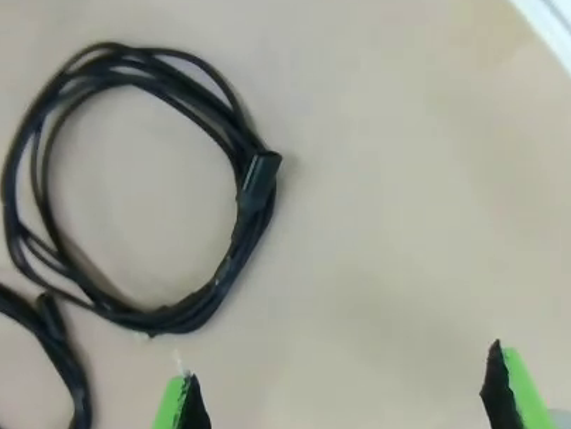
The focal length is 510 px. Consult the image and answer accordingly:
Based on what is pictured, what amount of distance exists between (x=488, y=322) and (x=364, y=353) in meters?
0.081

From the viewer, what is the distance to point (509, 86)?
26.1cm

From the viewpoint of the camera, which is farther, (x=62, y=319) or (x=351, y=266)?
(x=62, y=319)

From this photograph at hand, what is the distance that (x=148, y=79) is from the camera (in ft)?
0.896

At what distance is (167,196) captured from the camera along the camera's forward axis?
0.302 m

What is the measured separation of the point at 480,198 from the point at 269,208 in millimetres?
120

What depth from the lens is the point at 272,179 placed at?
10.50 inches

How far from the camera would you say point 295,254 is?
301 mm

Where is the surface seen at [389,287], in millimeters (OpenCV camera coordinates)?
(62, 43, 299)

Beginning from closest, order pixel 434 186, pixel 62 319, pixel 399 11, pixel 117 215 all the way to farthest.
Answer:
pixel 399 11
pixel 434 186
pixel 117 215
pixel 62 319

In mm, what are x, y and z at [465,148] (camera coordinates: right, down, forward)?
(101, -38, 273)

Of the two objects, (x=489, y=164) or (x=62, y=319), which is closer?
(x=489, y=164)

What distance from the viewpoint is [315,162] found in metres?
0.286

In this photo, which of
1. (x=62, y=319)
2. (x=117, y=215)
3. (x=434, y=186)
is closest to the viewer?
(x=434, y=186)

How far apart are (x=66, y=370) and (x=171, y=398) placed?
246 millimetres

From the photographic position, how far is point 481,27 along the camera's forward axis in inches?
10.07

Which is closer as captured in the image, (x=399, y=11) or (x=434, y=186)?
(x=399, y=11)

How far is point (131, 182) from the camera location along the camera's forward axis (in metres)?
0.303

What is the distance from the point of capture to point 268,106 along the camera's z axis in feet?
0.924

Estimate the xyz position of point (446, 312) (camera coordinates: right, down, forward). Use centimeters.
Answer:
(9.8, 5.8, 29.8)

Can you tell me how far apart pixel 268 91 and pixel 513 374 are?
0.207 meters

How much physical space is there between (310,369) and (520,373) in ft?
0.708
